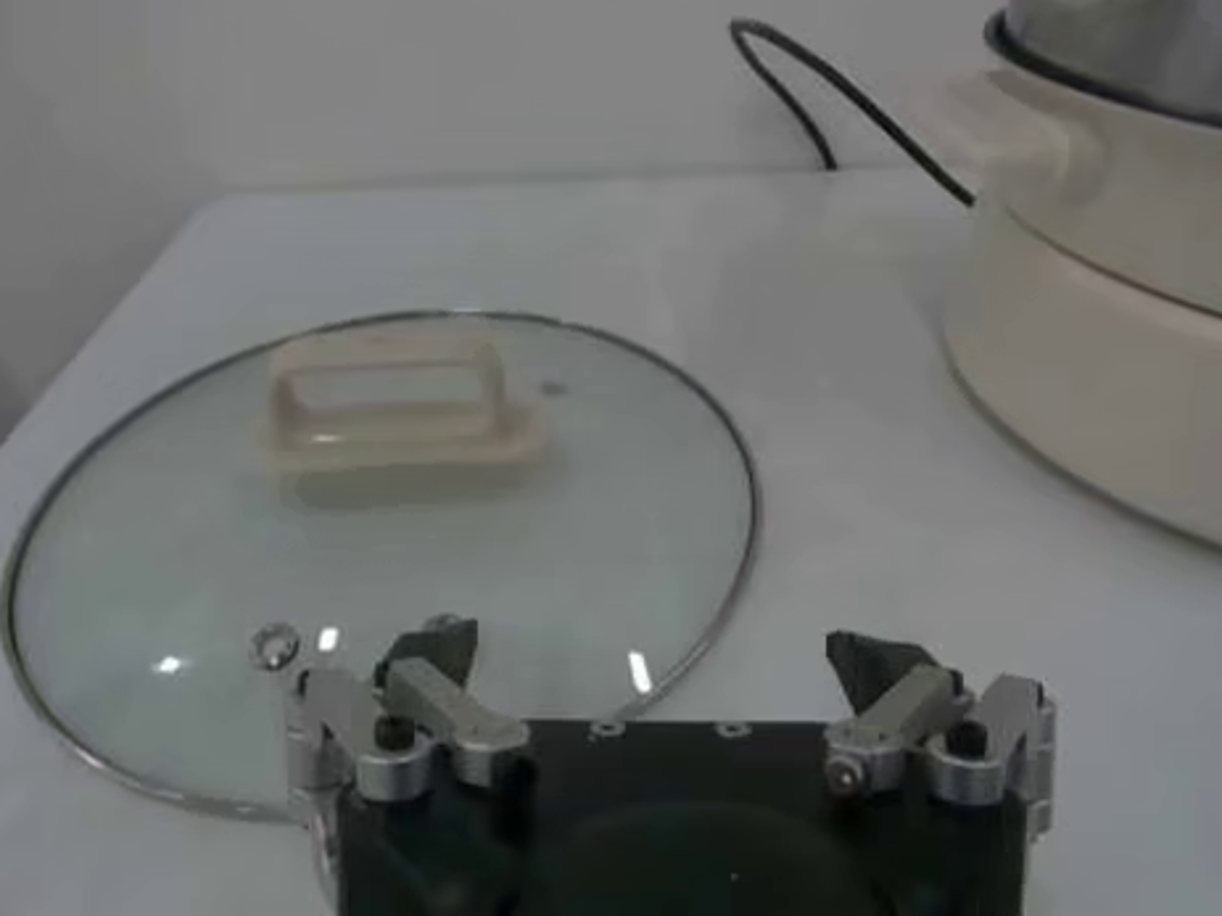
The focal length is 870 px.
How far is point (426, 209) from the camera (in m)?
0.578
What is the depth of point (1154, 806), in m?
0.238
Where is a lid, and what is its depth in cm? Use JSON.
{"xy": [484, 468], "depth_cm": 35.4}
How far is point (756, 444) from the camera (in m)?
0.373
